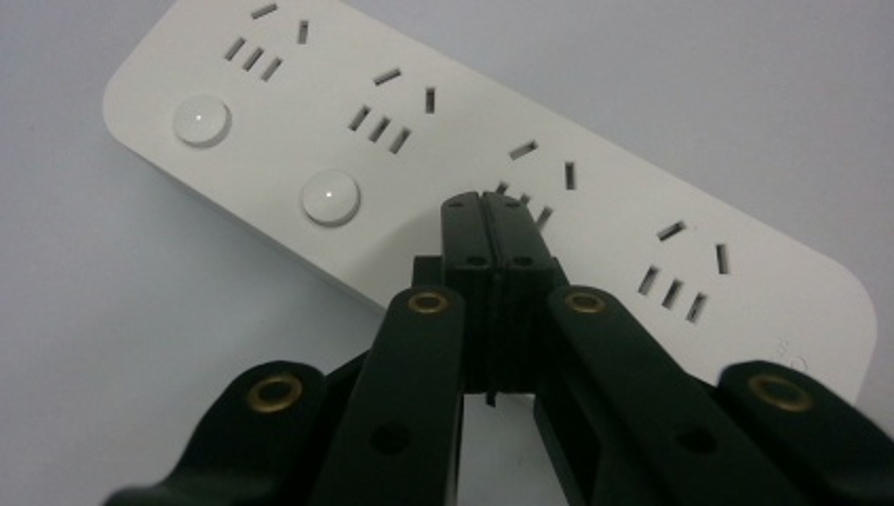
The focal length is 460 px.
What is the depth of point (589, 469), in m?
0.06
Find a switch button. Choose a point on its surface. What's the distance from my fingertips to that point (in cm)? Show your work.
Where the fingertips would meet: pixel (467, 233), depth ≈ 10.8 cm
Switch button: pixel (329, 195), depth ≈ 11.5 cm
Forward = object depth - fingertip depth = 11.5 - 10.8 = 0.7 cm
Right of the fingertips ≈ -3.4 cm
Down from the fingertips ≈ -1.0 cm
Total distance = √(forward² + right² + down²) = √(0.7² + (-3.4)² + (-1.0)²) = 3.6 cm
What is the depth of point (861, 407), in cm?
13.1
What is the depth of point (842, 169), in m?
0.15
